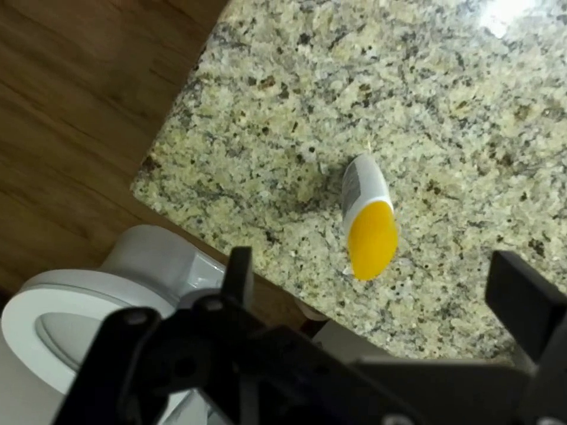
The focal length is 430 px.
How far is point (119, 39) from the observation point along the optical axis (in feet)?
3.56

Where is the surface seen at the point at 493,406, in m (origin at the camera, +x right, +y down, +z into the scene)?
(0.040, 0.037, 0.082)

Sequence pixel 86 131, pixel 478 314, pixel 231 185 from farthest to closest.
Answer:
pixel 86 131, pixel 478 314, pixel 231 185

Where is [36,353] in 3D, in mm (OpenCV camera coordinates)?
(-581, 334, 1034)

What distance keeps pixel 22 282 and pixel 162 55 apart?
91.9 cm

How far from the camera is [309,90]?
0.30 metres

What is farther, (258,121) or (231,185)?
(231,185)

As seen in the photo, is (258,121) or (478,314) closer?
(258,121)

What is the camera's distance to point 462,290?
36.5cm

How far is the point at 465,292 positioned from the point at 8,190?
53.63 inches

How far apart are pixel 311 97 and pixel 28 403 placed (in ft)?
4.33

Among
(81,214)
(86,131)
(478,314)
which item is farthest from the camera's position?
(81,214)

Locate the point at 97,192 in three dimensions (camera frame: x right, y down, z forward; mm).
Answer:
(-546, -58, 1285)

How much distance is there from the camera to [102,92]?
1.15 meters

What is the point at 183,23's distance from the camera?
1.06 meters

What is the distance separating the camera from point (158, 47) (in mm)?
1087

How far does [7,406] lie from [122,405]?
1.41m

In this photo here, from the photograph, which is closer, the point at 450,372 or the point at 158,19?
the point at 450,372

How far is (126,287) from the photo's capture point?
981mm

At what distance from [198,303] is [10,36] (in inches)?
50.56

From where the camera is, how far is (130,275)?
43.44 inches

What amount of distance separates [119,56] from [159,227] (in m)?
0.47

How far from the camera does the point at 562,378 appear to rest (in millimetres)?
80
